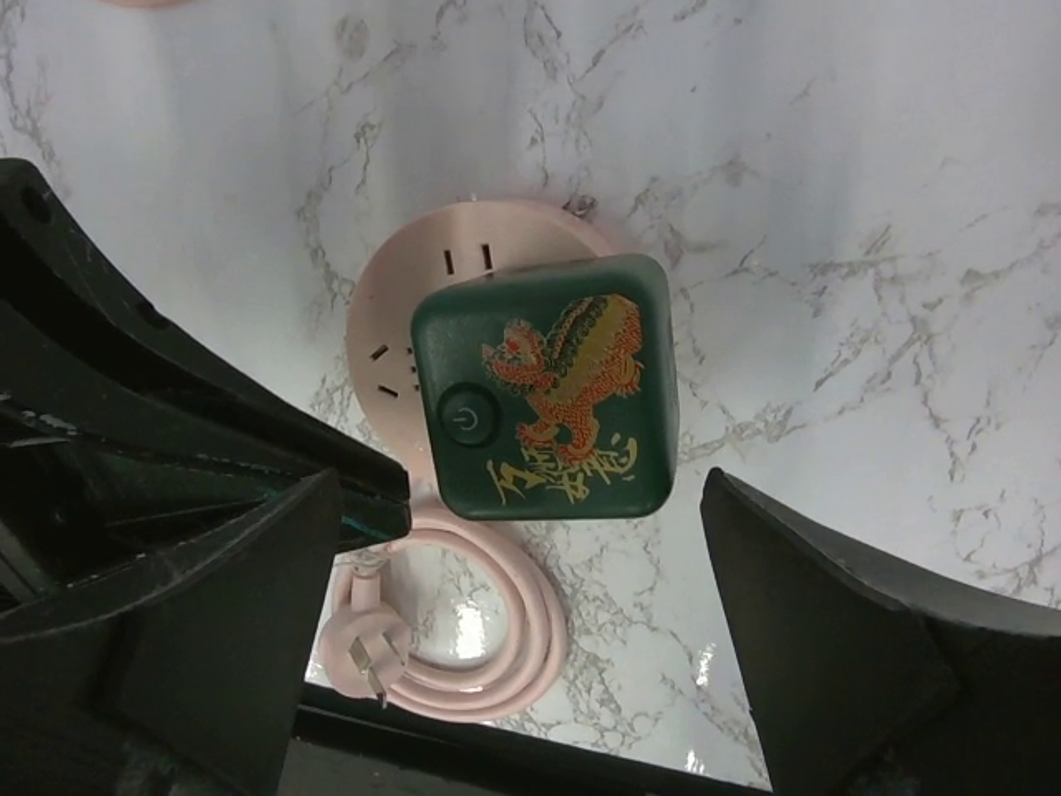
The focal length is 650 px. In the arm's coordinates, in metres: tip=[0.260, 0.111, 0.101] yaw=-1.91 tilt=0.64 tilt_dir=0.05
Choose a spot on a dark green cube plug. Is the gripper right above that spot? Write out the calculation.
Dark green cube plug: pixel (542, 360)
Going straight down, the gripper lands at: (520, 487)
Offset right in the picture ≈ 0.005 m
Offset up in the picture ≈ 0.030 m
Picture right, in the arm's axes = (cos(yaw), sin(yaw)) = (cos(-1.91), sin(-1.91)) = (-0.333, -0.943)
Picture up, in the arm's axes = (-sin(yaw), cos(yaw)) = (0.943, -0.333)
Move = offset right × picture right + offset up × picture up = 0.005 × (-0.333, -0.943) + 0.030 × (0.943, -0.333) = (0.027, -0.015) m
New position = tip + move = (0.260, 0.111) + (0.027, -0.015) = (0.287, 0.096) m
Distance to move = √(0.027² + (-0.015)²) = 0.031 m
Lined up (within 0.02 m)? 0.031 ≥ 0.02, so no
